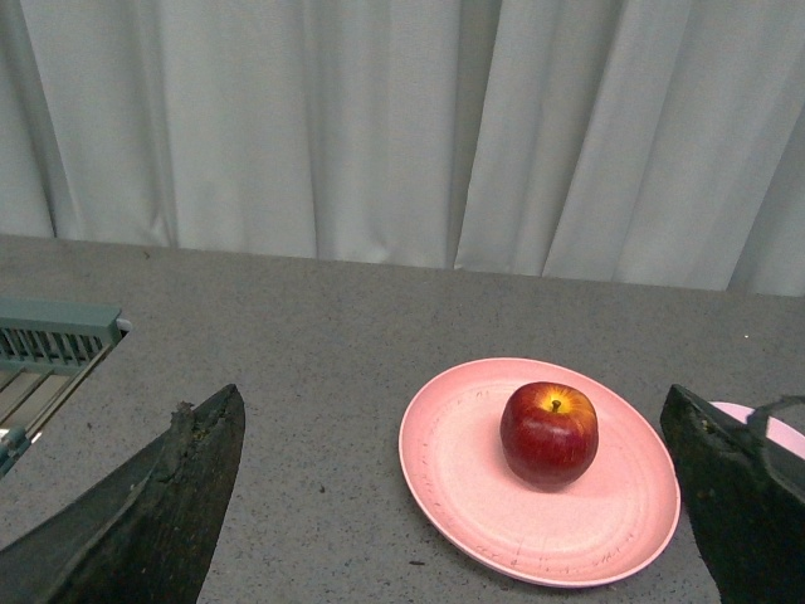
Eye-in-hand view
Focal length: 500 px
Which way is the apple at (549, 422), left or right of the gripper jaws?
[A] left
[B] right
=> [B]
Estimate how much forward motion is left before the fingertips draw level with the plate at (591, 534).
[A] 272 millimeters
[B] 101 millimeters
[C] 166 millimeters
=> [C]
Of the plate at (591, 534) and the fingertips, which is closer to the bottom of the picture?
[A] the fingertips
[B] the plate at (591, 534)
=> [B]
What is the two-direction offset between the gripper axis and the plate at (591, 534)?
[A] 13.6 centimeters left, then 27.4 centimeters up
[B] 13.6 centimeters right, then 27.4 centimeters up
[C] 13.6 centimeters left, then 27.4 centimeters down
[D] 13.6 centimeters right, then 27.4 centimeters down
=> [D]
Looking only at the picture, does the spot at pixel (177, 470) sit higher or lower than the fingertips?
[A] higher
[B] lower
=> [B]
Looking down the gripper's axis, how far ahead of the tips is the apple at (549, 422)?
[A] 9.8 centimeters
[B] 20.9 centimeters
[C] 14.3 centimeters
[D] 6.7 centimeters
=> [B]
